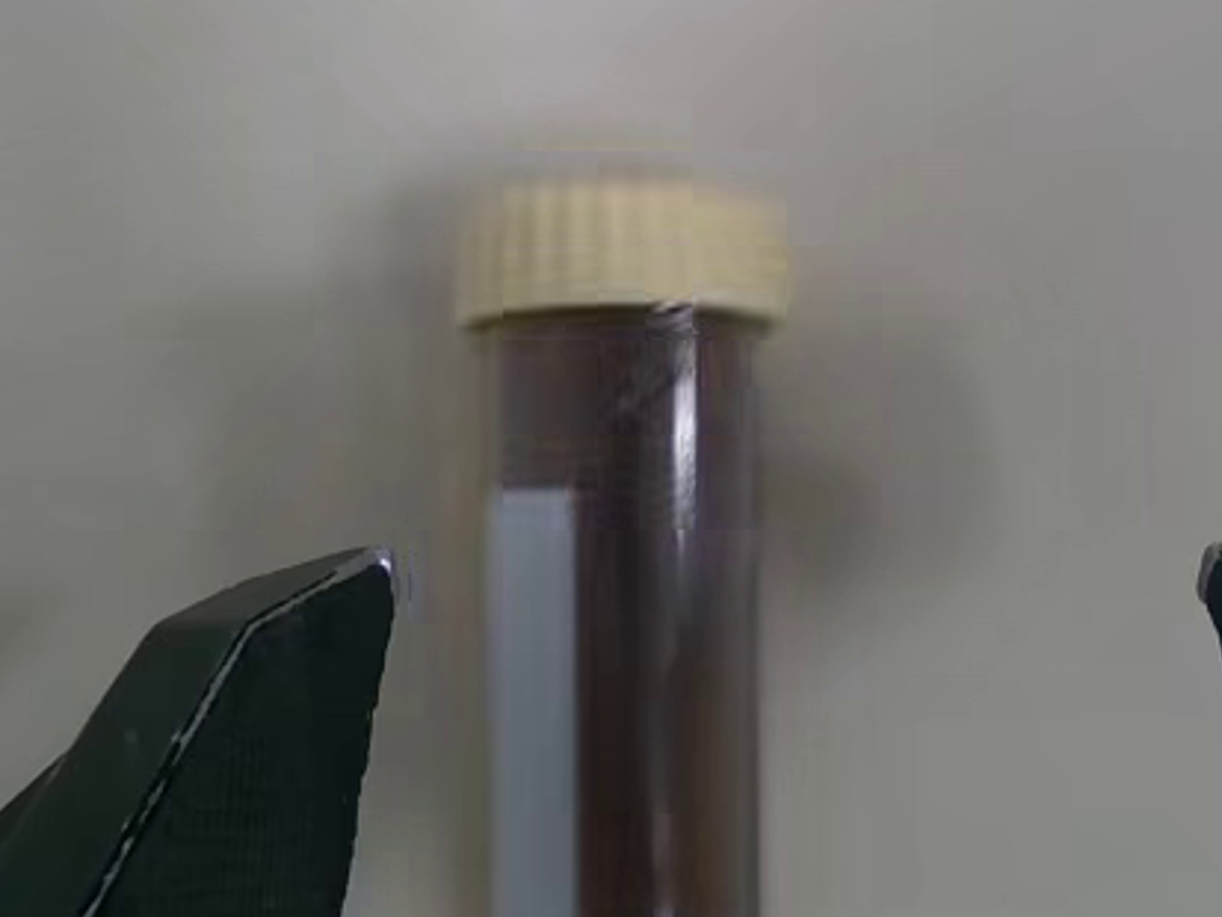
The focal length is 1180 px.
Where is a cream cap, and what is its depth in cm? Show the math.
Pixel: (584, 244)
Edge pixels: (462, 252), (785, 248)
Size in the image = √((785 − 462)² + (252 − 248)²) = 323 px
True size ≈ 3.4 cm
Depth = focal length × true size / size in the image = 1180 × 3.4 / 323 = 12.4 cm
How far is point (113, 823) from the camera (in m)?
0.061
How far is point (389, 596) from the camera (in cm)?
10.0
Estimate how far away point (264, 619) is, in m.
0.077
